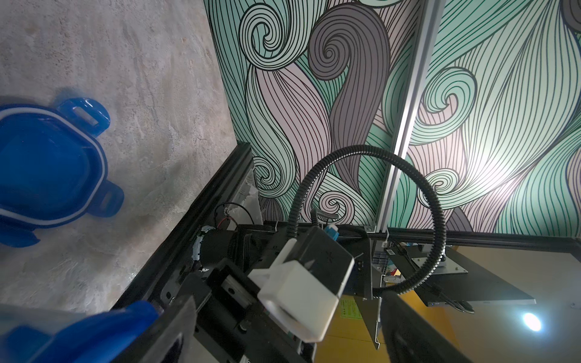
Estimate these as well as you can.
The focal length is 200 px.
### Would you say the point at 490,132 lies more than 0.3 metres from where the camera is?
Yes.

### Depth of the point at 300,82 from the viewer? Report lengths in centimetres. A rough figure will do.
48 centimetres.

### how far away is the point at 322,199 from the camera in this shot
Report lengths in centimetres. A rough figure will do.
66 centimetres.

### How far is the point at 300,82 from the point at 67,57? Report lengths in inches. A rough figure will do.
16 inches.

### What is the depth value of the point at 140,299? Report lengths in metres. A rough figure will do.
0.23 metres.

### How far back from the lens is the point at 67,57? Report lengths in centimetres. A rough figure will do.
16 centimetres.

